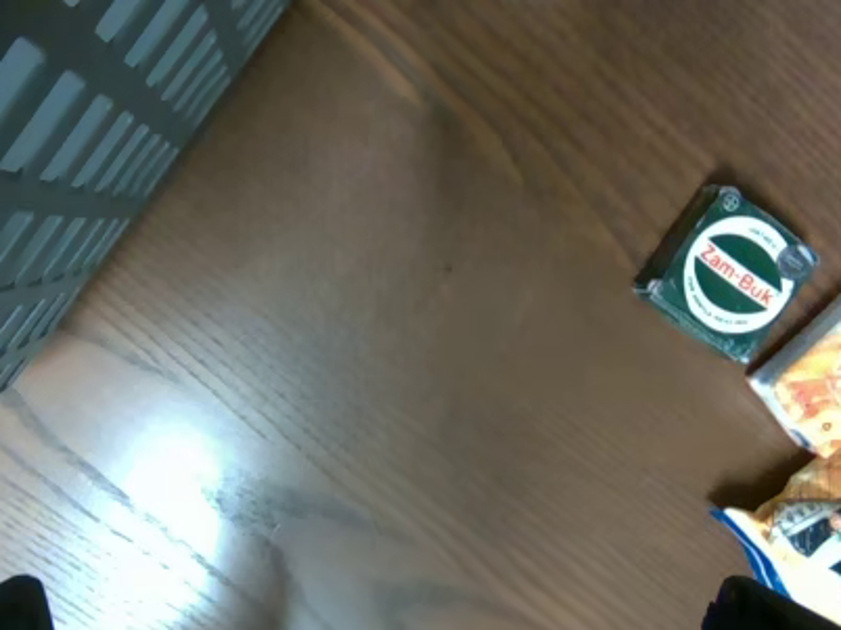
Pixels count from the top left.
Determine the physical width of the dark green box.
0.065 metres
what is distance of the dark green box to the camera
0.327 metres
